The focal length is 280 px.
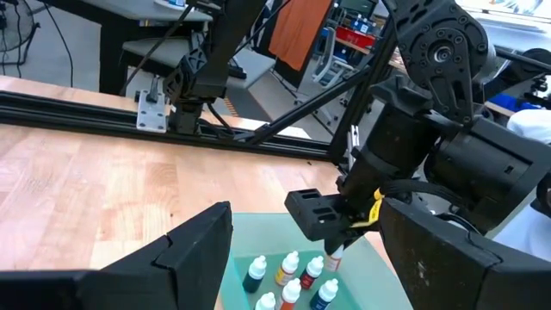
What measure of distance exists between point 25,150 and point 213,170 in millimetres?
265

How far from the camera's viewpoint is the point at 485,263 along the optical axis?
58 millimetres

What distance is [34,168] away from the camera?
362 mm

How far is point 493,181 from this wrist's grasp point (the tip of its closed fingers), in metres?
0.170

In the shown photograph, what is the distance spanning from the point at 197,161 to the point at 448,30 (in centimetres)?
41.5

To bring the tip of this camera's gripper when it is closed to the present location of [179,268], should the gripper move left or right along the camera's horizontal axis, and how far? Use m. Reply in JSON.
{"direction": "left", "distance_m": 0.032}

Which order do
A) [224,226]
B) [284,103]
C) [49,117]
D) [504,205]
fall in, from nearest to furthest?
[224,226]
[504,205]
[49,117]
[284,103]

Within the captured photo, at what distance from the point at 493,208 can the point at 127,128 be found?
513mm

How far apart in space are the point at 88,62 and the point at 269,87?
7.449 feet

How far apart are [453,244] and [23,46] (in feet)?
11.353

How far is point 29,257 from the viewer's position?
26.8 centimetres

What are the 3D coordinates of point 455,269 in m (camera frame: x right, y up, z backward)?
(0.043, -0.027, -0.066)

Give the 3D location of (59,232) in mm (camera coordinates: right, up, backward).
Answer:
(-237, -81, -299)

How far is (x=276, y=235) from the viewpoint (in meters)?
0.363

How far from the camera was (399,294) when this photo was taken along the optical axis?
30.5cm

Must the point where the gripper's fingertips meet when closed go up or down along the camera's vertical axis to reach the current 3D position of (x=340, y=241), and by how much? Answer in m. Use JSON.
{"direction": "down", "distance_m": 0.070}

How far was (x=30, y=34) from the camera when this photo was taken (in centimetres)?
246.1

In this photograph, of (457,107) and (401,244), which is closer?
(401,244)

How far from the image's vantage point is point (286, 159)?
24.69 inches

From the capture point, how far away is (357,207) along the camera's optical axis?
0.924 ft

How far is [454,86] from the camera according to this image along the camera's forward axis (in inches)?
8.28

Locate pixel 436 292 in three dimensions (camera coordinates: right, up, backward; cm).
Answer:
(4.2, -3.6, -7.4)

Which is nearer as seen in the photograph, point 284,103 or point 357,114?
point 357,114

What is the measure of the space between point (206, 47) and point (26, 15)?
3.086m

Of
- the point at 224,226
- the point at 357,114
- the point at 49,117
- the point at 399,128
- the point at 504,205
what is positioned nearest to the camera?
the point at 224,226

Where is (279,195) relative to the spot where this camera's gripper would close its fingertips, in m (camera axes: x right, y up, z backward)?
(-0.008, -0.047, -0.389)

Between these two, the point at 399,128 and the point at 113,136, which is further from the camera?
the point at 113,136
